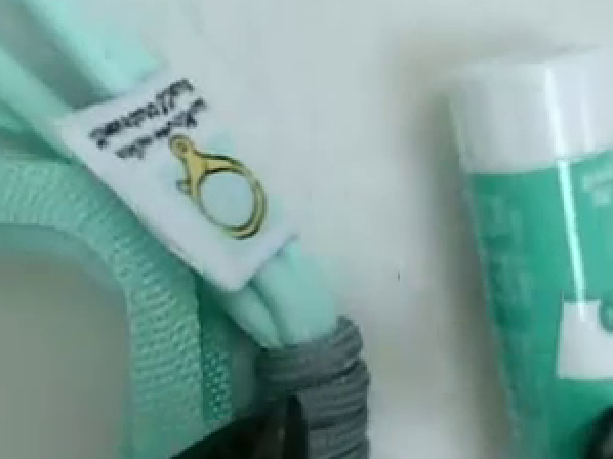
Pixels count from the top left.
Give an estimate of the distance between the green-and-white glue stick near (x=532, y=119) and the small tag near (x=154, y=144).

Best guess: 0.051 m.

